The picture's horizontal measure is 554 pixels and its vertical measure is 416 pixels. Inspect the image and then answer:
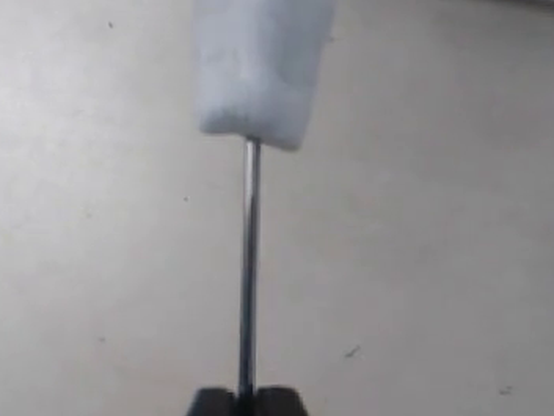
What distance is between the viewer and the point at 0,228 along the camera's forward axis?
0.821 feet

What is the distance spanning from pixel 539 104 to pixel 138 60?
0.118m

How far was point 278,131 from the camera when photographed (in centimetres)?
10.6

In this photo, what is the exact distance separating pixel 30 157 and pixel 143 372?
8.0 cm

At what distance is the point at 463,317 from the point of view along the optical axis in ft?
0.656

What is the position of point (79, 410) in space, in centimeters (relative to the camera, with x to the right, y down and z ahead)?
(-6.0, 6.2, 23.2)

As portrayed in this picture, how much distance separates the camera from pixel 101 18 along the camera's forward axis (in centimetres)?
24.8

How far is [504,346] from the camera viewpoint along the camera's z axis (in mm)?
196

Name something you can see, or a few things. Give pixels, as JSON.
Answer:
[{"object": "skewer", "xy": [250, 256]}]

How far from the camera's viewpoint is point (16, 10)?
260mm

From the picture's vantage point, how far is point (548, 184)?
0.651 feet

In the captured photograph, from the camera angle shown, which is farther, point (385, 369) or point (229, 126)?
point (385, 369)

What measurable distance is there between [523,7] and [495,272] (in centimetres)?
6.9

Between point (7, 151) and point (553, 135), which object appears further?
point (7, 151)

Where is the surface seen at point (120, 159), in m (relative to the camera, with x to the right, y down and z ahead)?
(-0.049, -0.015, 0.239)

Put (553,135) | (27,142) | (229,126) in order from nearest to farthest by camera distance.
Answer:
(229,126), (553,135), (27,142)

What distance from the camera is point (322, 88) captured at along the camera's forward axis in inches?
8.70

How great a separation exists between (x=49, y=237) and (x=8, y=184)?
0.024 meters
